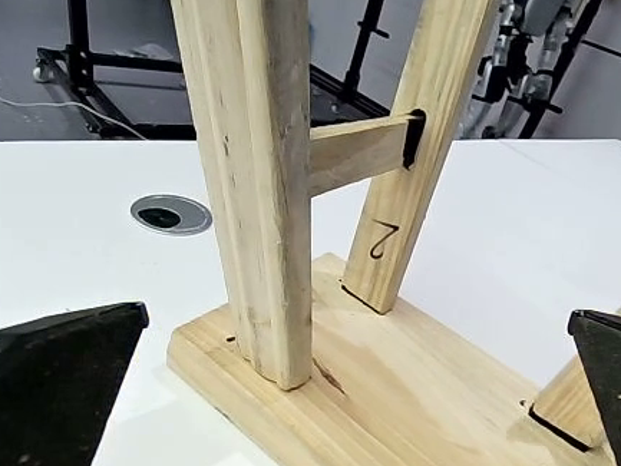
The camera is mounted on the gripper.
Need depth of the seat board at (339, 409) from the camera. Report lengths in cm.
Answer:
20.3 centimetres
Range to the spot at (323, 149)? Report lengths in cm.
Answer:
18.2 centimetres
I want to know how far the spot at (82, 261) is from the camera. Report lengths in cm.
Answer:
29.7 centimetres
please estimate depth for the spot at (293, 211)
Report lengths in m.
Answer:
0.151 metres
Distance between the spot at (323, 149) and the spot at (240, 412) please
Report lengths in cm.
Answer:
12.9 centimetres
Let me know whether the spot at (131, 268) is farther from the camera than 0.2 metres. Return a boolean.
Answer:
True
